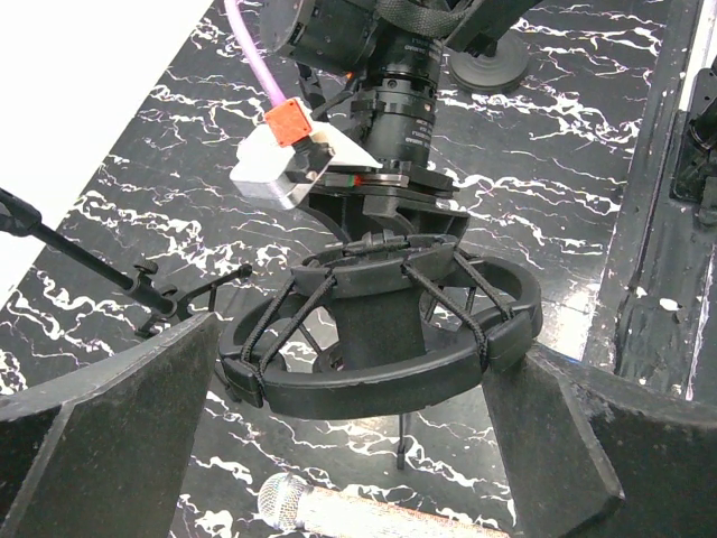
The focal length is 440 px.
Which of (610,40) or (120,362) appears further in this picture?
(610,40)

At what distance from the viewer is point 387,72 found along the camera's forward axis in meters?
0.28

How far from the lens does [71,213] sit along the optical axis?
2.087 feet

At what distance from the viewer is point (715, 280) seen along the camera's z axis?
465mm

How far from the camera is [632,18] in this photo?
0.61 metres

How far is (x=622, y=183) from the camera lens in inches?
20.59

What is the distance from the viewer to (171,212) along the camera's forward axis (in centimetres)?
60.8

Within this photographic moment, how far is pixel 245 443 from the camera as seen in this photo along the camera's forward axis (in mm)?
478

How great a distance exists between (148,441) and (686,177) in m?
0.62

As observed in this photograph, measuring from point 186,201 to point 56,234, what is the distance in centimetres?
32.1

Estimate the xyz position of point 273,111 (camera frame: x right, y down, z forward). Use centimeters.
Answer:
(-3.7, -7.8, 21.2)

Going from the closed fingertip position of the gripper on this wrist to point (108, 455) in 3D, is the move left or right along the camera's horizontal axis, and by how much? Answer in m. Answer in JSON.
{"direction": "left", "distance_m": 0.045}

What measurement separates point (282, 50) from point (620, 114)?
1.638 feet

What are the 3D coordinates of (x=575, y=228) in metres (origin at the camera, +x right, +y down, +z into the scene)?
(0.264, -0.052, 0.511)

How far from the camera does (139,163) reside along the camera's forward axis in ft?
2.14

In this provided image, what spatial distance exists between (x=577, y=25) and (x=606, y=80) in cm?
10.7

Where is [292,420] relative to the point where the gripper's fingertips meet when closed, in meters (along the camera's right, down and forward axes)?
(-0.061, 0.144, 0.330)

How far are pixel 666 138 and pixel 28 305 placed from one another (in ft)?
2.80

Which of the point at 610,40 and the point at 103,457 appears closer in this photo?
the point at 103,457

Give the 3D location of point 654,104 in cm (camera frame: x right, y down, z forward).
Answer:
(39.1, -21.5, 55.6)

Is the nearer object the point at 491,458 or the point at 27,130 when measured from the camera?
the point at 491,458

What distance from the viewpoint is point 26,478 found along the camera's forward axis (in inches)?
2.46

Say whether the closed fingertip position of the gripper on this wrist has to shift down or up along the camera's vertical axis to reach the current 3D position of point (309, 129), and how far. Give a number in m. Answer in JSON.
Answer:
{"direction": "up", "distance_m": 0.088}

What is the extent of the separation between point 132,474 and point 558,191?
0.55 metres

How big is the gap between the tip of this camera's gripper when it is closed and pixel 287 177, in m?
0.11

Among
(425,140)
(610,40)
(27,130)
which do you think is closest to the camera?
(425,140)

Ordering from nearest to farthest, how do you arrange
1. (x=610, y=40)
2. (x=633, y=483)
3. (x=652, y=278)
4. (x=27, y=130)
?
1. (x=633, y=483)
2. (x=652, y=278)
3. (x=27, y=130)
4. (x=610, y=40)
